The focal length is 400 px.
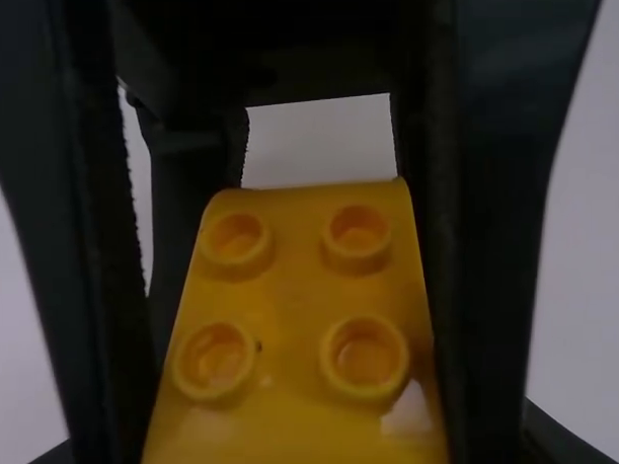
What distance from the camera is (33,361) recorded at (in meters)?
0.114

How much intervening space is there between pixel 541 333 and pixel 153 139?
11.0cm

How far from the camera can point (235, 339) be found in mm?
50

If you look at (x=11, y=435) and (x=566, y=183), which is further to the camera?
(x=566, y=183)

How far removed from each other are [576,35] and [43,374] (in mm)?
138

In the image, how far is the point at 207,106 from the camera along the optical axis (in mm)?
78

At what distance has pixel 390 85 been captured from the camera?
8.9cm

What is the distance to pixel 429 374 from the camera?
0.043 meters

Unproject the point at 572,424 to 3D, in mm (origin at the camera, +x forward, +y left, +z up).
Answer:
(93, -64, -47)

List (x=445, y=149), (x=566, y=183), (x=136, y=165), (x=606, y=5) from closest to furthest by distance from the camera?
(x=445, y=149) → (x=566, y=183) → (x=136, y=165) → (x=606, y=5)

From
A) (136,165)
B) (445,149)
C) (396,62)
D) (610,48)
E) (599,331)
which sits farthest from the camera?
(610,48)

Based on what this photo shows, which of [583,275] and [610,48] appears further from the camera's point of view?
[610,48]

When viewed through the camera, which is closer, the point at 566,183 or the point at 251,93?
the point at 251,93

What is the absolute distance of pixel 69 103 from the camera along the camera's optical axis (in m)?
0.037

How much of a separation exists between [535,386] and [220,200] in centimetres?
9.2

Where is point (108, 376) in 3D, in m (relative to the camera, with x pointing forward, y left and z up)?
(0.040, 0.020, -0.015)

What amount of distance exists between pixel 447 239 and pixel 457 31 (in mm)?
18

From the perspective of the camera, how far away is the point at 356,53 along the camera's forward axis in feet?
0.271

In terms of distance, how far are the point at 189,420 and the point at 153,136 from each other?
5.5 centimetres

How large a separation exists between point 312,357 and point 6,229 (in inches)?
5.92

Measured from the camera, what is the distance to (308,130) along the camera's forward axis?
0.549ft

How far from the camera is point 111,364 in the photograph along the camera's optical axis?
0.040 m

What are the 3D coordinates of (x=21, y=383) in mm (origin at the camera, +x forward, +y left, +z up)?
(111, 80, -42)
